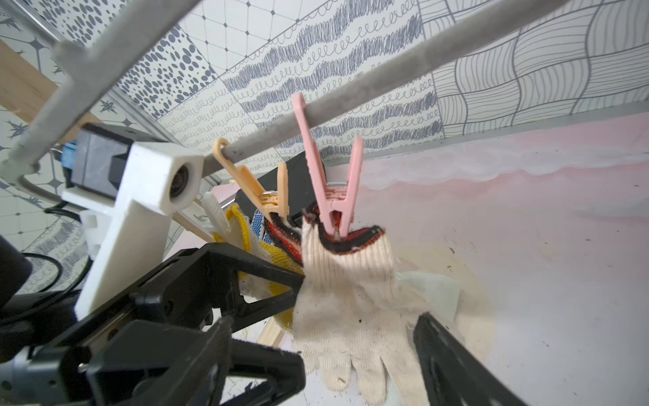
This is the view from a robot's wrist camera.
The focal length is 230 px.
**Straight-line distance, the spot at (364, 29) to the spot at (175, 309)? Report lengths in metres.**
around 0.395 m

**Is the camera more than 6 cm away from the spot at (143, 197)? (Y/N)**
Y

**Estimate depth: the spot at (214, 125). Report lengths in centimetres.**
around 64.7 cm

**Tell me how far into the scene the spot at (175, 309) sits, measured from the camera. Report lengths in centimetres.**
around 12.9 cm

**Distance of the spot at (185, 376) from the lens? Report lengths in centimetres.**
around 6.5 cm

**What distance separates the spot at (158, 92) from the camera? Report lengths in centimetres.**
around 62.7 cm

